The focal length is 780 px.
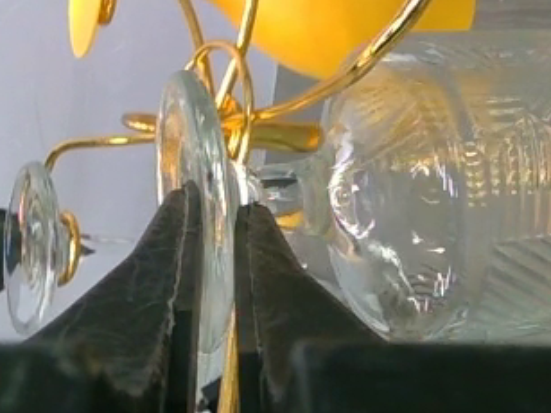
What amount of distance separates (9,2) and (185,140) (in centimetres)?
65.1

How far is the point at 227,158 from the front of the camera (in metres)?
0.14

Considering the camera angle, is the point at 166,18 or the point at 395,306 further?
the point at 166,18

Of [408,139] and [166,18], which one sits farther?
[166,18]

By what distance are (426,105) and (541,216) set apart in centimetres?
2.9

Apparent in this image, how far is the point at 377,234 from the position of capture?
14.7cm

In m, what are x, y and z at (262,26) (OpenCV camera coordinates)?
(-0.006, -0.079, 0.334)

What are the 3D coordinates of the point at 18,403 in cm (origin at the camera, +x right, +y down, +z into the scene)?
(-1.1, 0.8, 3.4)

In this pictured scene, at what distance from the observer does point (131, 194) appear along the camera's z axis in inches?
32.98

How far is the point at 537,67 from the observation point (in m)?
0.16

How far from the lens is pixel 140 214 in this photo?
84.7 centimetres

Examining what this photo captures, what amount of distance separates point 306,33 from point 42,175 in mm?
126

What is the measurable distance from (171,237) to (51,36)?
0.69 m

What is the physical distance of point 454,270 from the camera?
0.471ft

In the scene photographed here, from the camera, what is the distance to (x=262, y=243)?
0.394 ft

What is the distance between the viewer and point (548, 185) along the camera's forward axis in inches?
5.73

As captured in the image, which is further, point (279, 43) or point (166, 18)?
point (166, 18)

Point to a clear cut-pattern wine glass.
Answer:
(530, 184)
